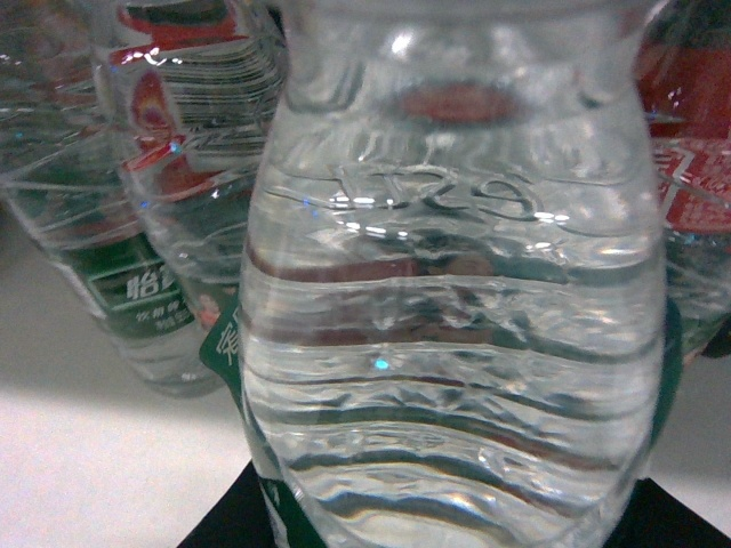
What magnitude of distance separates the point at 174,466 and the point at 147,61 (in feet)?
0.618

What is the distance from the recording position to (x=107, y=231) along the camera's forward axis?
0.554 ft

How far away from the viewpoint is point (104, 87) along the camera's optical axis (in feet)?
0.413

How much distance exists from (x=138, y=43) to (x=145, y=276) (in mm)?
95

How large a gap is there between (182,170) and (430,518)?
0.364 feet

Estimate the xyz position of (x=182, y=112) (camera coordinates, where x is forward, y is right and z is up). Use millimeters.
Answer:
(123, -52, 47)

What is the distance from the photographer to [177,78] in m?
0.119

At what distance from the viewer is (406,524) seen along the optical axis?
2.98 inches

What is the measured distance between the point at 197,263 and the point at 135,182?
3.0 cm

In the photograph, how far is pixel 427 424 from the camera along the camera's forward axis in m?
0.083

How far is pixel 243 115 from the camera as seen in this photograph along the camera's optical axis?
0.128m

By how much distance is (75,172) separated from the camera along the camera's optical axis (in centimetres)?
15.6

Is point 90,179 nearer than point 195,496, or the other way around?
point 90,179

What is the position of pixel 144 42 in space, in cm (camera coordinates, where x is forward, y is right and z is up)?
(11.7, -5.9, 6.2)

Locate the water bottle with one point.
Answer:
(457, 341)

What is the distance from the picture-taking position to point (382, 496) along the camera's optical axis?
77mm

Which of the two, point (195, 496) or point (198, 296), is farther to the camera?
point (195, 496)

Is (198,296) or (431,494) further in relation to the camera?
(198,296)
